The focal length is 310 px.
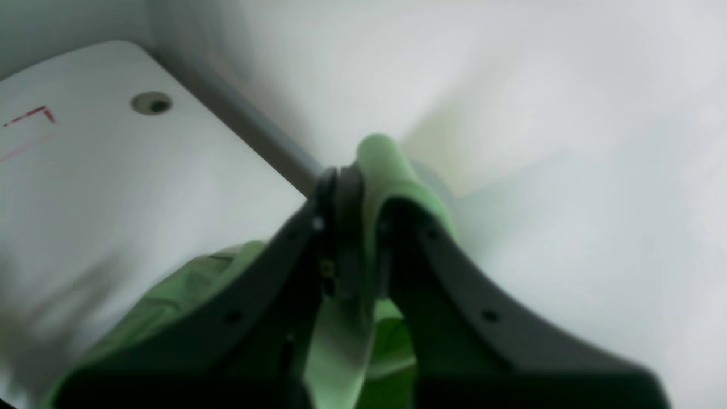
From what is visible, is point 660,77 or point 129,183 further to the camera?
point 129,183

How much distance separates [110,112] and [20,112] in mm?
128

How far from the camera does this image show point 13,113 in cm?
51.1

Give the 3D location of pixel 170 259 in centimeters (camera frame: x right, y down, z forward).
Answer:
(-28.4, 8.0, 45.4)

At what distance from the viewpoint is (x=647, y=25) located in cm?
27.7

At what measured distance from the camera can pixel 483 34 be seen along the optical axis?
14.12 inches

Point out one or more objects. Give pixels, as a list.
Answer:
- T-shirt (379, 156)

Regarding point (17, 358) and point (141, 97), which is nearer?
point (17, 358)

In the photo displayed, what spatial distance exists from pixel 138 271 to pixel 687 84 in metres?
0.664

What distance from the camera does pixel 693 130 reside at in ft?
0.960

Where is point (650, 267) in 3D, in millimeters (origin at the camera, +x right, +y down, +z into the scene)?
(342, 75, 368)

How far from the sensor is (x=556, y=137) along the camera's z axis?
0.363 m

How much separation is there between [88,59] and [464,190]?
0.774 metres

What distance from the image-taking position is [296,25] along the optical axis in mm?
507

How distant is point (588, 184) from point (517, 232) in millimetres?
114

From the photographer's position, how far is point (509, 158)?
408 millimetres

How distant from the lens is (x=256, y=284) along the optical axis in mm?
68

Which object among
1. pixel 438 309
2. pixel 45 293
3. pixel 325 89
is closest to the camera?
pixel 438 309
